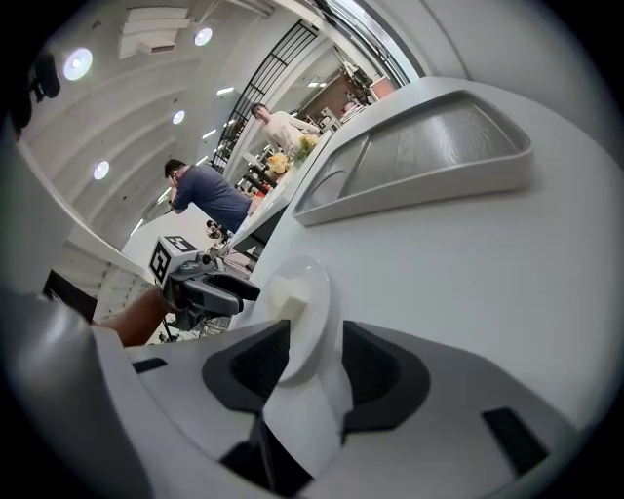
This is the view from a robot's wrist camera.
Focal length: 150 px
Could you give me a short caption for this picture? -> A gripper's view of a white table in a workspace, with a small dish and a tray in front of it.
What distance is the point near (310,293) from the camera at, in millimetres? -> 151
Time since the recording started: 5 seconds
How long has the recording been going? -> It has been going for 5 seconds.
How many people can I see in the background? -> There are two people in the background.
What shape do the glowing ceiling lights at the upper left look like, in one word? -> Round
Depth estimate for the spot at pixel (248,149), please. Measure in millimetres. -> 4410
